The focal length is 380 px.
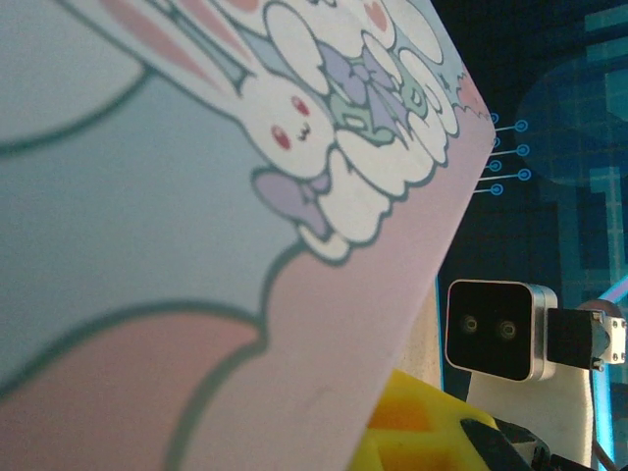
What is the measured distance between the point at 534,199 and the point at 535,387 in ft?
1.585

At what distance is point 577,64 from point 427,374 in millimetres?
485

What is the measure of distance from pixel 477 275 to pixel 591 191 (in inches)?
7.70

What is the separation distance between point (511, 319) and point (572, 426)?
0.153 feet

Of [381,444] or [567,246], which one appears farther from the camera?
[567,246]

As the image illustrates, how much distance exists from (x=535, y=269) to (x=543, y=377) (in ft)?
1.555

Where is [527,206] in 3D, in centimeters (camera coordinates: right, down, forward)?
(32.2, -4.3, 57.3)

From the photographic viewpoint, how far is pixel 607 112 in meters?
0.523

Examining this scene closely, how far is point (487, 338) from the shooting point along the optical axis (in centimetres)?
17.1

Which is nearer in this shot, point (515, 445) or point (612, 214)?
point (515, 445)

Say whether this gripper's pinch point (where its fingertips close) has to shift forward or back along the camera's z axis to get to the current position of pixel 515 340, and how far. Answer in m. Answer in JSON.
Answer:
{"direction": "forward", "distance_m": 0.068}

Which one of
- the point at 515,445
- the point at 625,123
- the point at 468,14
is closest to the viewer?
the point at 515,445

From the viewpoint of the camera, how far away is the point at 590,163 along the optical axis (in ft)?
1.750

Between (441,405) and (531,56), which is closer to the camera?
(441,405)

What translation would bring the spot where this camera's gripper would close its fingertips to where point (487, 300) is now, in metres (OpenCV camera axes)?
(0.078, -0.004, 0.080)

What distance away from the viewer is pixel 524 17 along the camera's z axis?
56.8cm

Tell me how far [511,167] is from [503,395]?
19.68 inches

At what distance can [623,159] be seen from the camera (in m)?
0.515

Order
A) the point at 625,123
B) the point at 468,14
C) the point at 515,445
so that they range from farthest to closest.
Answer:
the point at 468,14
the point at 625,123
the point at 515,445

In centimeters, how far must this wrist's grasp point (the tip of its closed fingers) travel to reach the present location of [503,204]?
58.1

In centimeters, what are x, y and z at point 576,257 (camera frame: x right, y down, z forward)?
(37.7, 3.2, 54.3)

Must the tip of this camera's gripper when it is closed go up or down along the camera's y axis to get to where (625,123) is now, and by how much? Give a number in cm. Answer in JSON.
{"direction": "up", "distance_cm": 18.6}

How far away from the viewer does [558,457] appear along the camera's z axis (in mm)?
144

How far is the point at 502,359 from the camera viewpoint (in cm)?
16.4

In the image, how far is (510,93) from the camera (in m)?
0.580

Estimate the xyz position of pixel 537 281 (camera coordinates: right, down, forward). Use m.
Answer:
(0.335, 0.069, 0.568)

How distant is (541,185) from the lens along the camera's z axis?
56.3 centimetres
